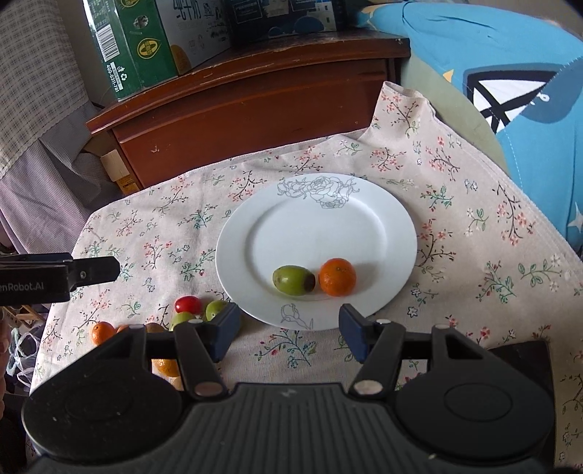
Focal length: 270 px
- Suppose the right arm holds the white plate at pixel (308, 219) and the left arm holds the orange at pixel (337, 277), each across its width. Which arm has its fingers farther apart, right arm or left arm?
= right arm
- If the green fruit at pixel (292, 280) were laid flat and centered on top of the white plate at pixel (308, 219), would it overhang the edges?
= no
